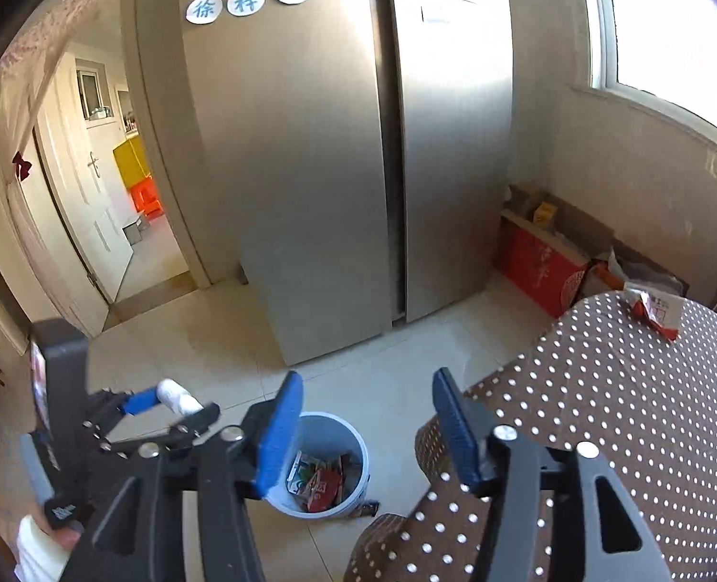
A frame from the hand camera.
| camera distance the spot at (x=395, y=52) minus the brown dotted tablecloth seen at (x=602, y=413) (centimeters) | 39.9 |
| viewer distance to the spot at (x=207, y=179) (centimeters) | 114.9 |
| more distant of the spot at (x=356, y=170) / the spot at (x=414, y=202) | spot at (x=414, y=202) |
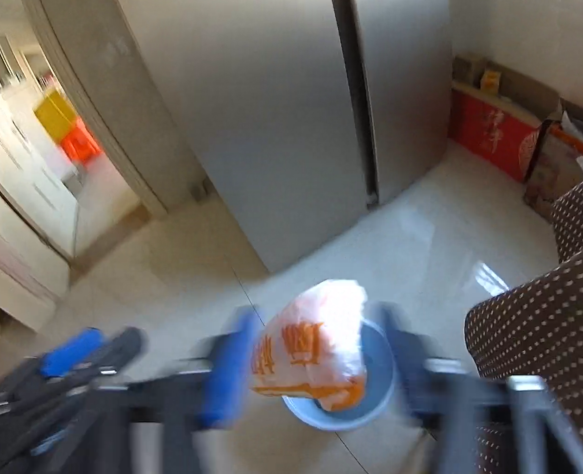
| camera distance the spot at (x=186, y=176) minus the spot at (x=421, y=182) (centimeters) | 28.0 |
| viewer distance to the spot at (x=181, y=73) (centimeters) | 44.9 |
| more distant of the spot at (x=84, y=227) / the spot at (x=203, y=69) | spot at (x=84, y=227) |
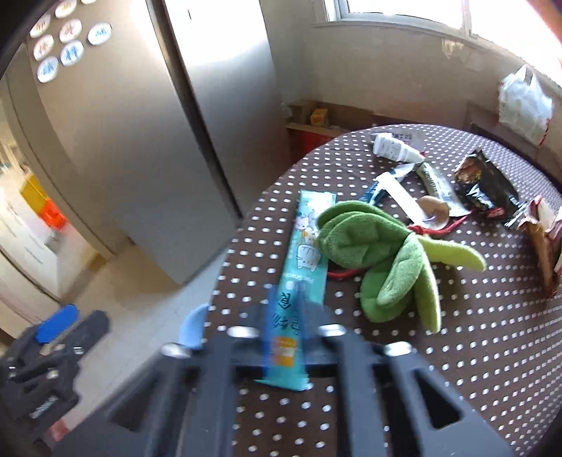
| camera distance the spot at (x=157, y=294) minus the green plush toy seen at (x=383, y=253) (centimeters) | 83.9 |
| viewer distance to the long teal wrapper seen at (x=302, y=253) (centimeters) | 14.0 |
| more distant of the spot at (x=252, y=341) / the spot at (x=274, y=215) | spot at (x=274, y=215) |
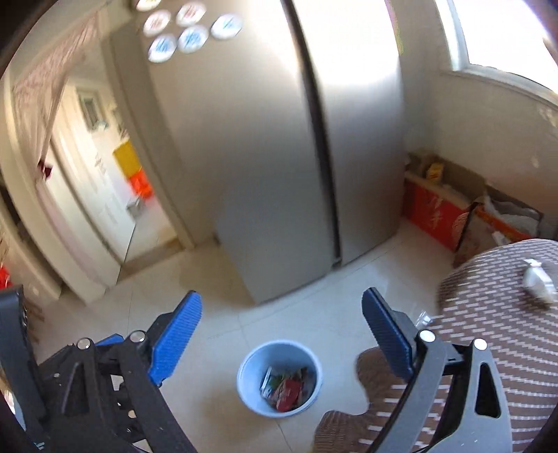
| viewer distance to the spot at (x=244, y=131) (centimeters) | 56.6 |
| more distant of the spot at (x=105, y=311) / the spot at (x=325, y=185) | spot at (x=105, y=311) |
